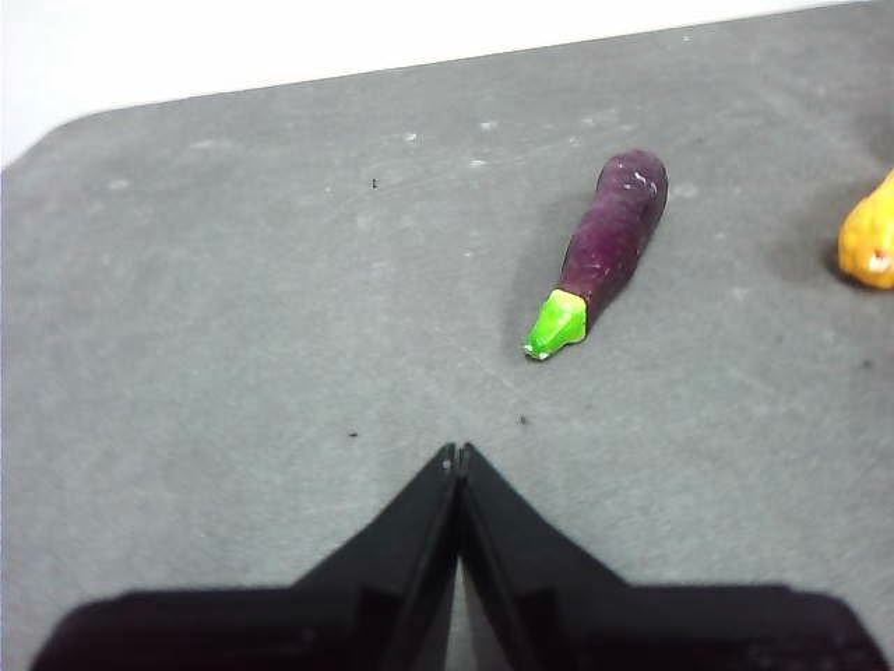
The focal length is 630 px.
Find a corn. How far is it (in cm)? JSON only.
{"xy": [869, 239], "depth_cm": 29.5}
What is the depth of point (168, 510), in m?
0.253
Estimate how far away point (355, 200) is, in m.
0.452
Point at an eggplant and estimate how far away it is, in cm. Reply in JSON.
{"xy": [604, 246], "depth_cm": 31.3}
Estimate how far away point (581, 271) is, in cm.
30.3
